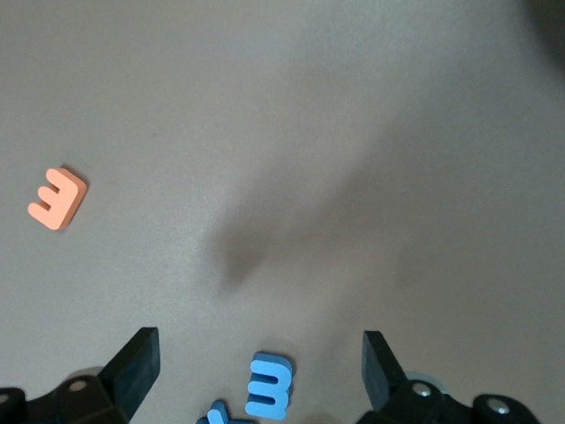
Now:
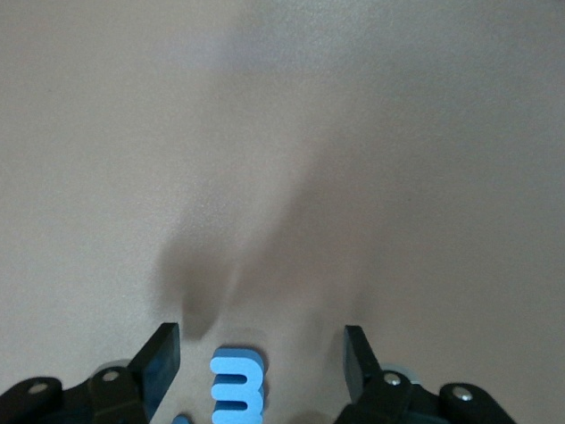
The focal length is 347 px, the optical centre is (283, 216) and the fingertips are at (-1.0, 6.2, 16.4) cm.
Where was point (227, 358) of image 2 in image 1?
[264, 362]
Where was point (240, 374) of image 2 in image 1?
[273, 376]
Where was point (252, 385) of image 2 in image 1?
[281, 386]
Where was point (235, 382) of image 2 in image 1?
[267, 381]
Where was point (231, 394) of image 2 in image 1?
[263, 390]
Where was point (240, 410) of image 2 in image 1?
[269, 404]
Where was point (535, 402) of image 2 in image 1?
out of view
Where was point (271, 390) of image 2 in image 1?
[295, 391]
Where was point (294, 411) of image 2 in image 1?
[312, 411]
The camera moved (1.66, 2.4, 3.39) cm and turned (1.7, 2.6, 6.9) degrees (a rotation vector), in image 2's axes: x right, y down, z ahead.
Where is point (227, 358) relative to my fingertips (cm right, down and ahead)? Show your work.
Same point in image 1: (264, 362)
Lens distortion: small
Without the rotation = (264, 362) rotated by (-1.7, -2.6, -6.9) degrees = (266, 377)
Disparity in x = 266 - 227 = 39 px
Pixels from centre = 266 - 283 = -17 px
Depth = (focal length × move right - pixels from centre × move ahead) / disparity = (347 × 1.66 - (-17) × 3.39) / 39 = (576.02 - (-57.63)) / 39 = 633.65 / 39 = 16.2 cm
Right of the camera = (x - centre x) × depth / focal length = (227 - 283) × 16.2 / 347 = -2.6 cm
Down from the camera = (y - centre y) × depth / focal length = (358 - 216) × 16.2 / 347 = 6.6 cm
Offset = (right, down, depth) - fingertips = (-2.6, 6.6, 16.2) - (-1.0, 6.2, 16.4) = (-1.6, 0.4, -0.2) cm
Would the fingertips close on that exact spot? yes
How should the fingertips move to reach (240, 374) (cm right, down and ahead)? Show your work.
Same point in image 1: (273, 376)
Lens distortion: small
Without the rotation = (273, 376) rotated by (-1.7, -2.6, -6.9) degrees = (277, 390)
Disparity in x = 277 - 240 = 37 px
Pixels from centre = 277 - 283 = -6 px
Depth = (focal length × move right - pixels from centre × move ahead) / disparity = (347 × 1.66 - (-6) × 3.39) / 37 = (576.02 - (-20.34)) / 37 = 596.36 / 37 = 16.1 cm
Right of the camera = (x - centre x) × depth / focal length = (240 - 283) × 16.1 / 347 = -2.0 cm
Down from the camera = (y - centre y) × depth / focal length = (374 - 216) × 16.1 / 347 = 7.3 cm
Offset = (right, down, depth) - fingertips = (-2.0, 7.3, 16.1) - (-1.0, 6.2, 16.4) = (-1.0, 1.1, -0.3) cm
Would the fingertips close on that exact spot? maybe
